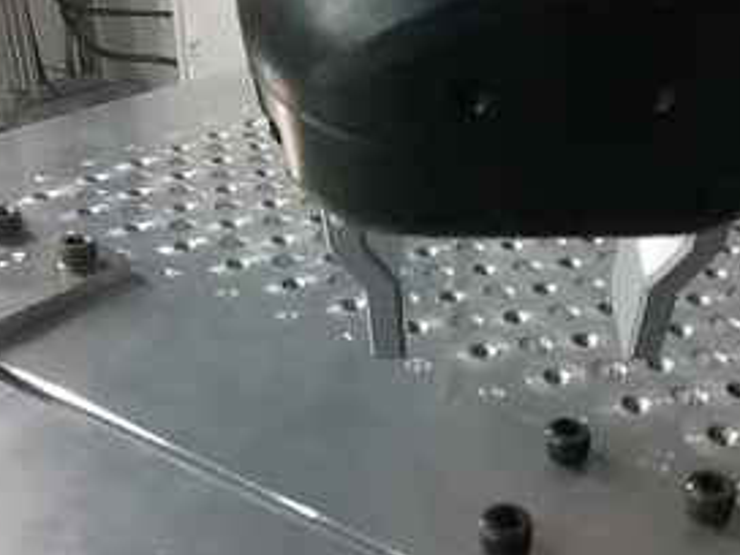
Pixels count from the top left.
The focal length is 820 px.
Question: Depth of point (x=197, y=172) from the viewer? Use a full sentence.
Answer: The z-distance from the camera to point (x=197, y=172) is 0.307 metres.

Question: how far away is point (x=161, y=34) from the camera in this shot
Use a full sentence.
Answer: The range from the camera to point (x=161, y=34) is 2.059 metres.

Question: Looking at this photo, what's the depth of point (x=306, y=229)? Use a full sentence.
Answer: The z-distance from the camera to point (x=306, y=229) is 0.266 metres.

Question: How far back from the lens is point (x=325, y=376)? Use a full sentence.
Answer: From where the picture was taken, point (x=325, y=376) is about 0.195 metres away.

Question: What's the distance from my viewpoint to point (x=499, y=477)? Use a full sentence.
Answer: The z-distance from the camera to point (x=499, y=477) is 0.165 metres.

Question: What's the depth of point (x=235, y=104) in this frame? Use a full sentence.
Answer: Point (x=235, y=104) sits 0.378 metres from the camera.

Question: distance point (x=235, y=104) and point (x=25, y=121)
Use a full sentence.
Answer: The distance separating point (x=235, y=104) and point (x=25, y=121) is roughly 1.730 metres.

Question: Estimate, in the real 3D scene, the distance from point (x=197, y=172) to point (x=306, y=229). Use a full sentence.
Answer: In the real scene, point (x=197, y=172) and point (x=306, y=229) are separated by 0.063 metres, point to point.

